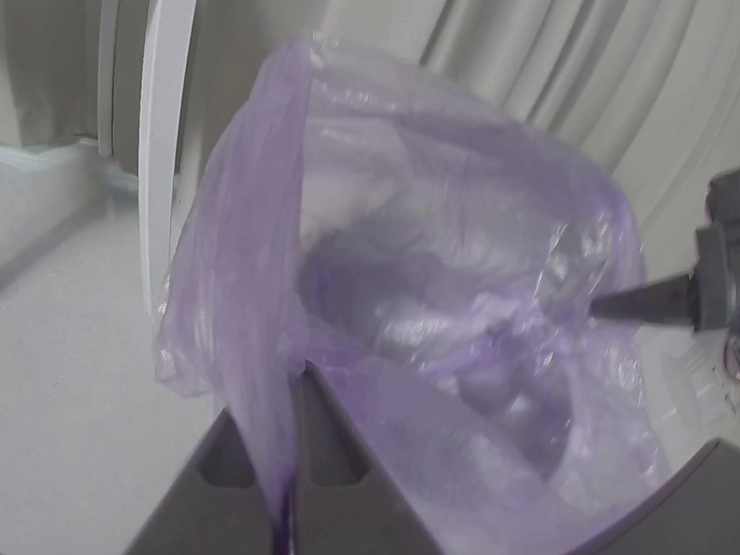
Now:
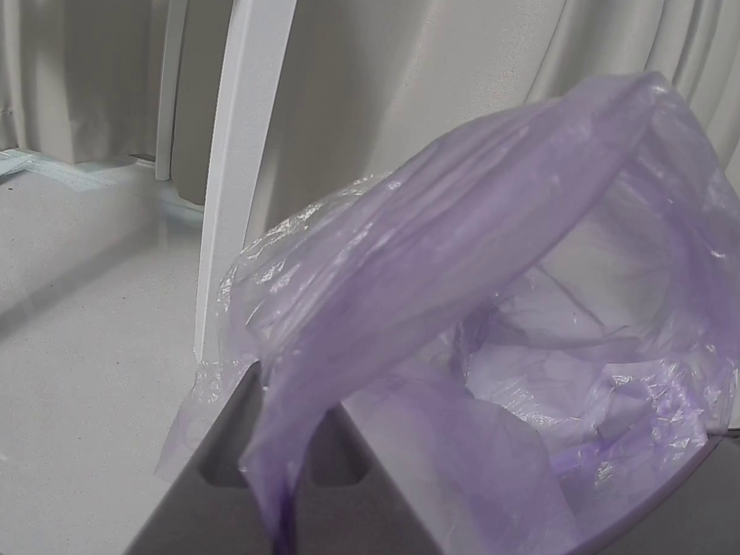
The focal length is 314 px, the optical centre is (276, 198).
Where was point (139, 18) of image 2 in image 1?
[75, 8]
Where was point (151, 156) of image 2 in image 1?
[94, 134]
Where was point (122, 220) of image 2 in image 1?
[71, 196]
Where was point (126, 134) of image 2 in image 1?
[68, 115]
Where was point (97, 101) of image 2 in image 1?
[39, 88]
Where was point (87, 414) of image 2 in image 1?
[58, 364]
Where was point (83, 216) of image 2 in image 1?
[35, 196]
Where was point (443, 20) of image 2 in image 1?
[343, 9]
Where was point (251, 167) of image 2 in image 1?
[168, 147]
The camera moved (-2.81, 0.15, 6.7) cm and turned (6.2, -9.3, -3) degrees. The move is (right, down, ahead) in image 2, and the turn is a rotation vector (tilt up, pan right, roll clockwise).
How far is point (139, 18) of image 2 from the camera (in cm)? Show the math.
Match in image 1: (75, 8)
Lens distortion: too large to triangulate
Estimated depth ≈ 41.2 cm
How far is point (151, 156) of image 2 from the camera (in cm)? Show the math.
Match in image 1: (94, 134)
Lens distortion: too large to triangulate
Estimated depth ≈ 55.0 cm
